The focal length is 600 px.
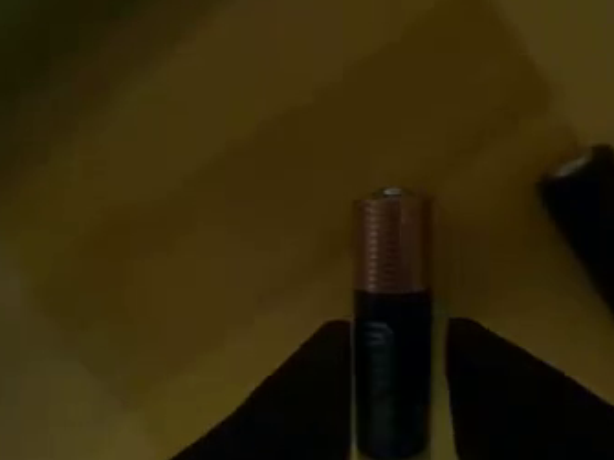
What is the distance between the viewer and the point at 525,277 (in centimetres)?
10.9

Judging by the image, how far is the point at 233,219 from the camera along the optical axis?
117 millimetres

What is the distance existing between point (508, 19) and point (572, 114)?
0.02 m

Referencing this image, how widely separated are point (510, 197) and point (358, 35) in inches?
1.58

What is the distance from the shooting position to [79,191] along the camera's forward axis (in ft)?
0.40

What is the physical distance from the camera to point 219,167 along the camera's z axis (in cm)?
11.5

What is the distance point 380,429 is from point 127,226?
2.47 inches

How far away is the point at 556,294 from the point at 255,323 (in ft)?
0.19

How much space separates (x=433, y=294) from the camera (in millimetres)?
113

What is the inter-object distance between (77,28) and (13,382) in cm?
7.6

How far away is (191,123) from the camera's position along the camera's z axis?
0.11 meters

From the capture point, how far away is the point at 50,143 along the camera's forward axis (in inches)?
4.71

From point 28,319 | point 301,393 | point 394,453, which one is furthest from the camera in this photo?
point 28,319

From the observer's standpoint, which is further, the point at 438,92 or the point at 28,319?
the point at 28,319

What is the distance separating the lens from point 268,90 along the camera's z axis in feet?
0.36

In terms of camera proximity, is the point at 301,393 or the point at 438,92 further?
the point at 438,92

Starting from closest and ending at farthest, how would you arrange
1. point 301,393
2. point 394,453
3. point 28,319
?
point 301,393, point 394,453, point 28,319

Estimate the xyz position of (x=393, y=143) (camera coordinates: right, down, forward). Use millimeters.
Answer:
(16, -16, 109)

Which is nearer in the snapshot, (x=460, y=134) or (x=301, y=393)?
(x=301, y=393)

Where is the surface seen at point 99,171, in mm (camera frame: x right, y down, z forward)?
(-40, -11, 119)

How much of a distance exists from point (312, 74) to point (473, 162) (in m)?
0.03

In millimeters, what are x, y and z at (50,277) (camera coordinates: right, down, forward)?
(-53, 10, 126)

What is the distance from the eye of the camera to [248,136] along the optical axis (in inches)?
4.45
